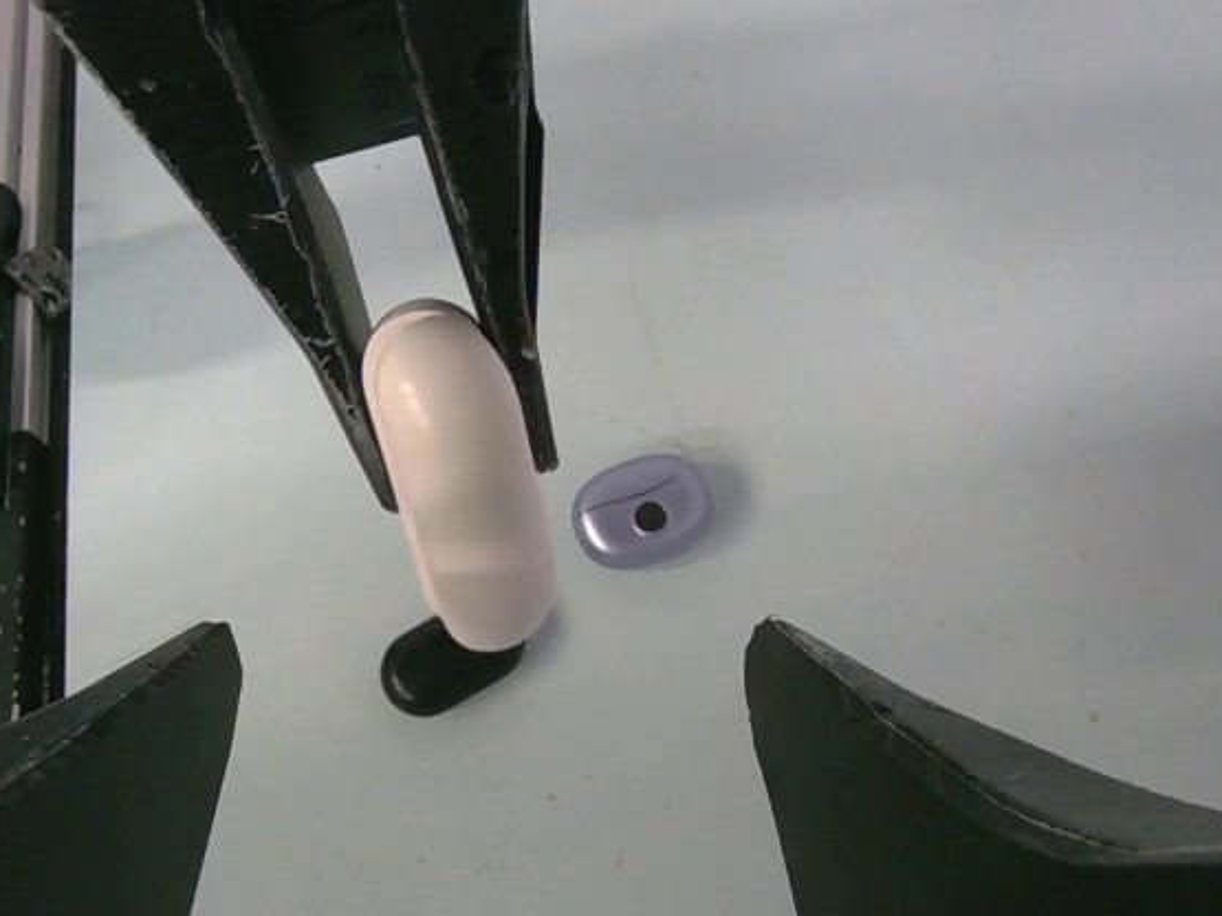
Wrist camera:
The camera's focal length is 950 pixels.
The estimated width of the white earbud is 1 in.
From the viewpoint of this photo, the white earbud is 6 in away.
